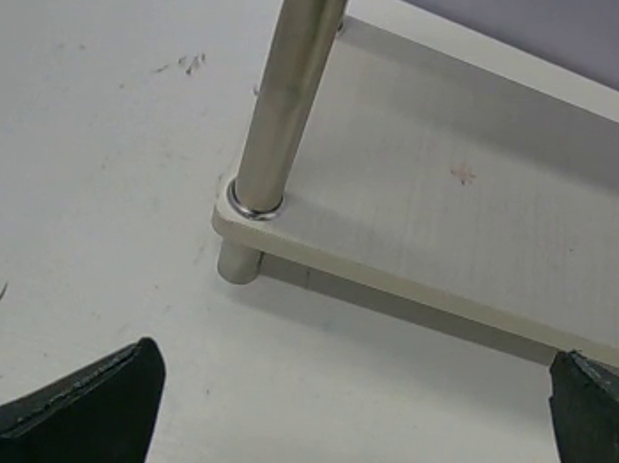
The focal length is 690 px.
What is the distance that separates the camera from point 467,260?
0.376m

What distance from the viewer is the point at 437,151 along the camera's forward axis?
0.421m

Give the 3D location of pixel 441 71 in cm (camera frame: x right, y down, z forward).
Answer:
(8.9, -10.7, 46.7)

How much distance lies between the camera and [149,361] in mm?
146

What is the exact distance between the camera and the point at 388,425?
37.8 centimetres

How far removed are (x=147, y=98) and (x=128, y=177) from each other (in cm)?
6.9

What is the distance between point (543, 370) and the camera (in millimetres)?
423

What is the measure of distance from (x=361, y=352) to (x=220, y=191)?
0.408 ft

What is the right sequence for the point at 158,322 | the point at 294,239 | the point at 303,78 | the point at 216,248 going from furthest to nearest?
the point at 216,248 → the point at 158,322 → the point at 294,239 → the point at 303,78

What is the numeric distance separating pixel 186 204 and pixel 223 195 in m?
0.080

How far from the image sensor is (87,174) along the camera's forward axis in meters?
0.431

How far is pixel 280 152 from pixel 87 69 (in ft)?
0.697

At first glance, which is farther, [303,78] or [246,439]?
[246,439]

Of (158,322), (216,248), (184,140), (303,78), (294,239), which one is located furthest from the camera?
(184,140)

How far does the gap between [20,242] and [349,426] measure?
20.6 cm

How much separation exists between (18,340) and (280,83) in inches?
7.49

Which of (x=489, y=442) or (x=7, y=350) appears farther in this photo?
(x=489, y=442)

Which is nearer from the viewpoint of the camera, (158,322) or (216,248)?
(158,322)

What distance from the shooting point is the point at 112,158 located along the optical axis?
44.2cm

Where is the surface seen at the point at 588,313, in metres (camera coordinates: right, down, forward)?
(0.157, 0.046, 0.374)

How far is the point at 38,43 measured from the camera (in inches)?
19.05

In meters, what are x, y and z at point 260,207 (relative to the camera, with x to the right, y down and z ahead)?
(-0.024, -0.012, 0.356)

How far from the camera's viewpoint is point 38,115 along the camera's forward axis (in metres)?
0.448
